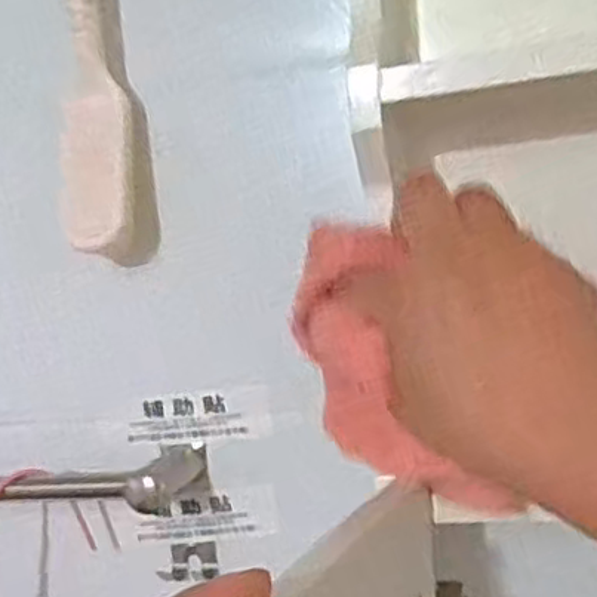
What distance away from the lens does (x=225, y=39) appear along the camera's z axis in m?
0.50

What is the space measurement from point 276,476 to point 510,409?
0.22m

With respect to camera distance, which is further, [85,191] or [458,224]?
[85,191]

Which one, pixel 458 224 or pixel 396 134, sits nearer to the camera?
pixel 458 224

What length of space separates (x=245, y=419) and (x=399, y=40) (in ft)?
0.68

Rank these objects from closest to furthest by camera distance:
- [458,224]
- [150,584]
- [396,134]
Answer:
[458,224] < [396,134] < [150,584]

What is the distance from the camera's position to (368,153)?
39.6 centimetres

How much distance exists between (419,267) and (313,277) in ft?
0.24

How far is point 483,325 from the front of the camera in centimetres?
32.2

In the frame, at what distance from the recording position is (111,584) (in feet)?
1.76

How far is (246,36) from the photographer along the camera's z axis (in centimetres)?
50.1

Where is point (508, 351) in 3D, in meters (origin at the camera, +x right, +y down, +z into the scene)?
(0.070, 0.019, 0.316)

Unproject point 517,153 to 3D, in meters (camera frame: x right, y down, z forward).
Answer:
(0.101, -0.065, 0.455)

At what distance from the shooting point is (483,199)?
0.37 meters

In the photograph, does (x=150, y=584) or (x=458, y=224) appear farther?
(x=150, y=584)

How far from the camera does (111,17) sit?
1.633 ft

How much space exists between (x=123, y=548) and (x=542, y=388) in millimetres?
318

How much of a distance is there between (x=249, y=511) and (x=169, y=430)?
0.07 m

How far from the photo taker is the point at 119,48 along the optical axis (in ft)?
1.67

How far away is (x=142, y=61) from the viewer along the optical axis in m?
0.51

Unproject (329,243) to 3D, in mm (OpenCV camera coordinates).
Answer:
(12, -22, 404)

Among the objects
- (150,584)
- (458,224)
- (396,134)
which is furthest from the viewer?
(150,584)

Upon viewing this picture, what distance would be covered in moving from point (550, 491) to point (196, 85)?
303 millimetres
